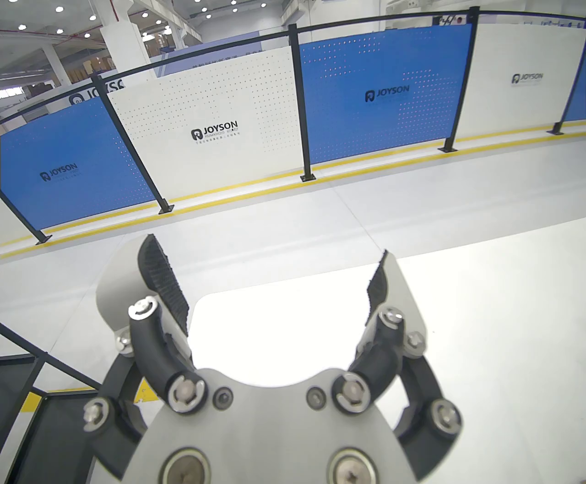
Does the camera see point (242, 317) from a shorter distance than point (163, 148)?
yes
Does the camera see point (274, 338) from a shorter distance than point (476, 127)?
yes
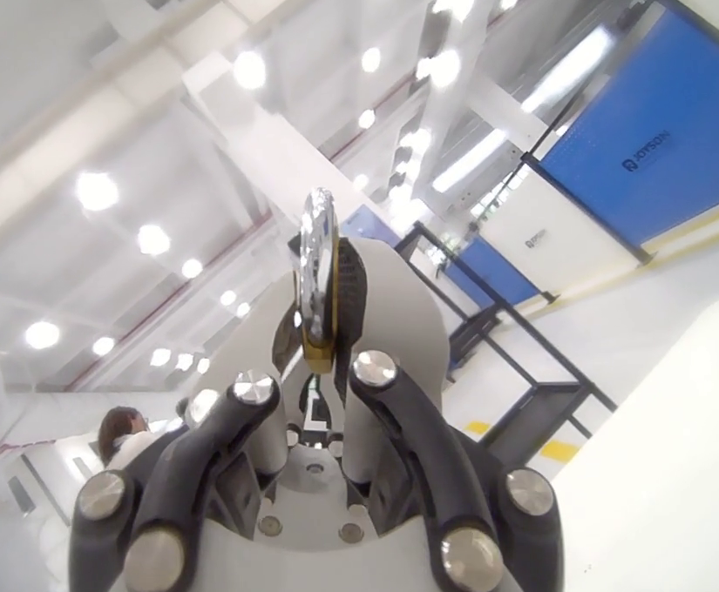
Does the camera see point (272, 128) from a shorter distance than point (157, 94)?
no
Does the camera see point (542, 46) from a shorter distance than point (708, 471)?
no
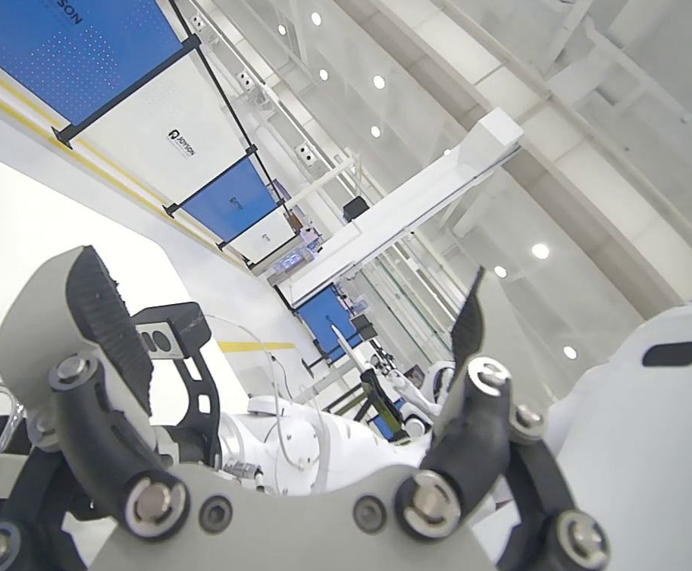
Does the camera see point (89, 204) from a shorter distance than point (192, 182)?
yes
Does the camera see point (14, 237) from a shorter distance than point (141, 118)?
yes
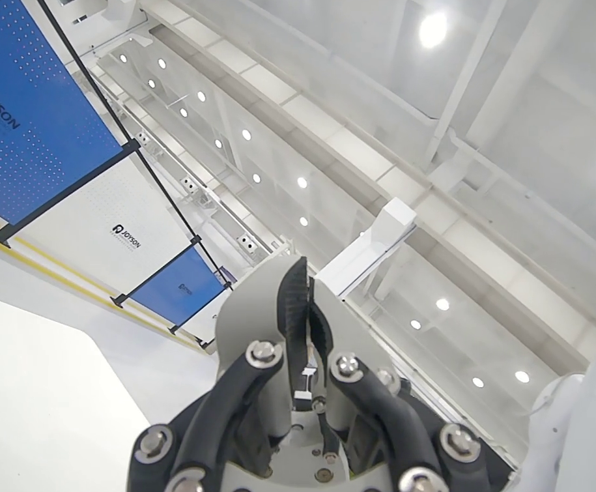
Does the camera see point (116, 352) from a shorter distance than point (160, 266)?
yes
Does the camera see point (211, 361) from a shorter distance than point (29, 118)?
no
